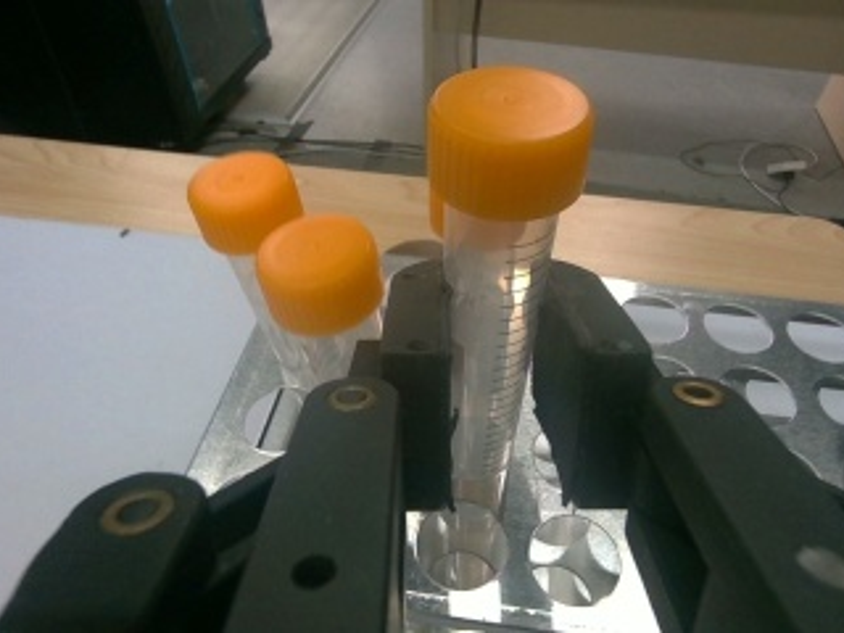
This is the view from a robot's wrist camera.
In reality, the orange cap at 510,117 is 2 centimetres wide.
